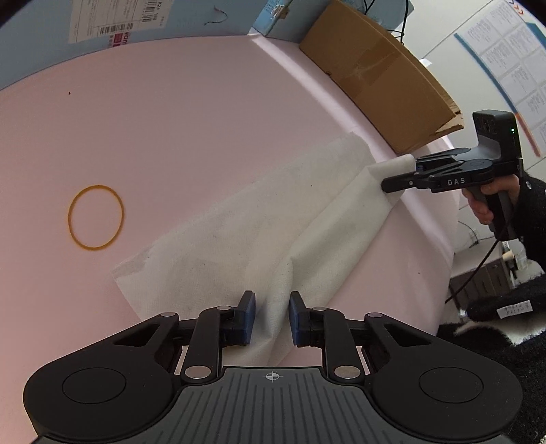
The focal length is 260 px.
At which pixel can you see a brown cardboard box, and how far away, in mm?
(382, 75), 349 mm

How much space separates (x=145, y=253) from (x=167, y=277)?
0.022m

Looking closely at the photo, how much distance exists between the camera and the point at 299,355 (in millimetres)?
170

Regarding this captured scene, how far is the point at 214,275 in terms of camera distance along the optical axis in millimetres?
164

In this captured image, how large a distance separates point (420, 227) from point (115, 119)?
42.3 cm

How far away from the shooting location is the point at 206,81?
0.805ft

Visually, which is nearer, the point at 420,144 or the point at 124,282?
the point at 124,282

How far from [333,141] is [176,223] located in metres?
0.221

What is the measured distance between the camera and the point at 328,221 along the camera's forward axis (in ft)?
0.743

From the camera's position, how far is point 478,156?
0.238 meters

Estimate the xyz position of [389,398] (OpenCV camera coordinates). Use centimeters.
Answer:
(2.7, 3.9, 4.7)

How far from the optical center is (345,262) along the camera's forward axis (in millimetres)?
219

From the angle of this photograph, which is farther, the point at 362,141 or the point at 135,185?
the point at 362,141

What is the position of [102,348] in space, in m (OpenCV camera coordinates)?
(-0.054, 0.035, 0.061)

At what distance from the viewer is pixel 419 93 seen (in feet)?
1.053

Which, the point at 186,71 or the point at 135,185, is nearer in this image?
the point at 135,185

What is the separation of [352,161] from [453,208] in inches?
15.22

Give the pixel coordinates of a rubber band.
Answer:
(96,217)

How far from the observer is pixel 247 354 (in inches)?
5.32
